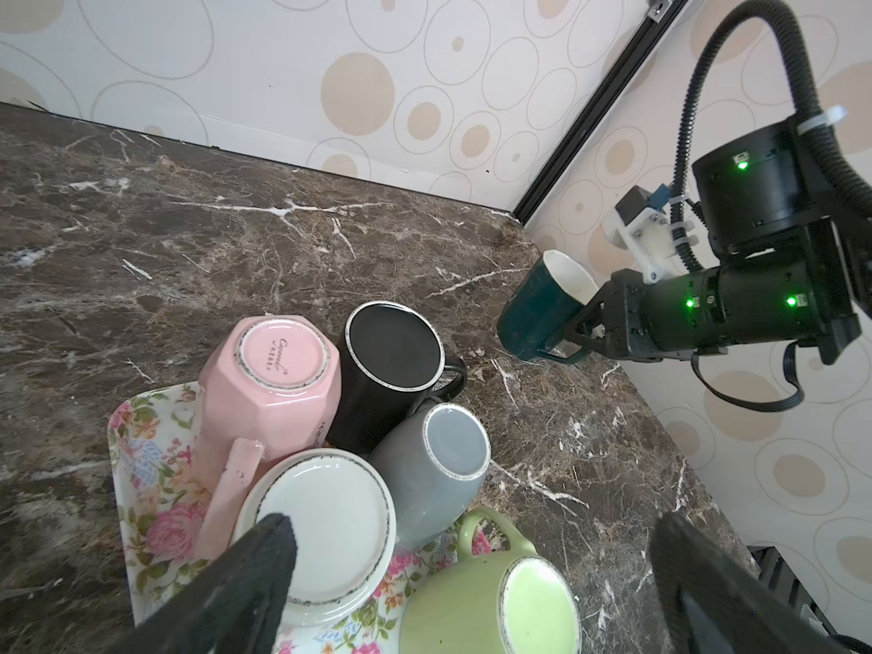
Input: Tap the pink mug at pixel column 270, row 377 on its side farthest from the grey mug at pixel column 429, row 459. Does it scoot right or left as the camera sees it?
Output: right
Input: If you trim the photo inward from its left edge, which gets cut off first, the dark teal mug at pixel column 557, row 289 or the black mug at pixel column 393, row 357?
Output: the black mug
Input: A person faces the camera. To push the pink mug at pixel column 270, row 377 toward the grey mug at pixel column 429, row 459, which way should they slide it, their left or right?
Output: left
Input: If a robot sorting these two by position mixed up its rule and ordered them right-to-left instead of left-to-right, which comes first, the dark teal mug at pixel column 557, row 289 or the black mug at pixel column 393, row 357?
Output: the dark teal mug
